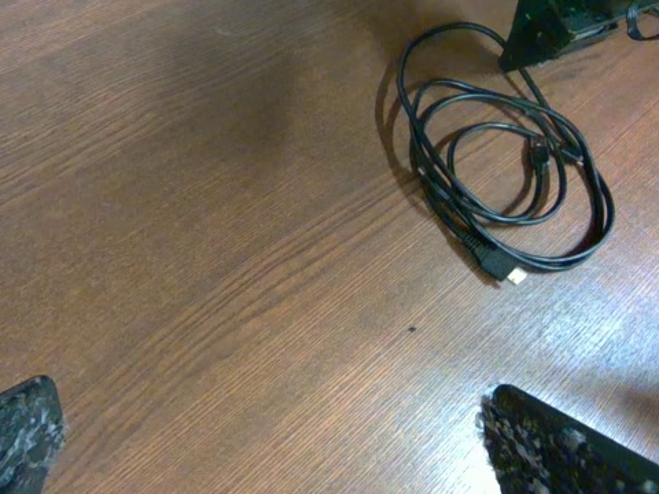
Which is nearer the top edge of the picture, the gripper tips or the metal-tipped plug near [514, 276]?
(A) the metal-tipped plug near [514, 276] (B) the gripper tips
A
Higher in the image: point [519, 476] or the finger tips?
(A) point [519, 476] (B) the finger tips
B
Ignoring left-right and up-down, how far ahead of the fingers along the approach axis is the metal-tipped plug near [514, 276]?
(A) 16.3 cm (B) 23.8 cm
B
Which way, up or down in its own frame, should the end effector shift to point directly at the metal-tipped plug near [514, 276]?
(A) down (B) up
A
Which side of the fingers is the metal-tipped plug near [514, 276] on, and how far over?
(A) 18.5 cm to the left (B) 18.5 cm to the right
B
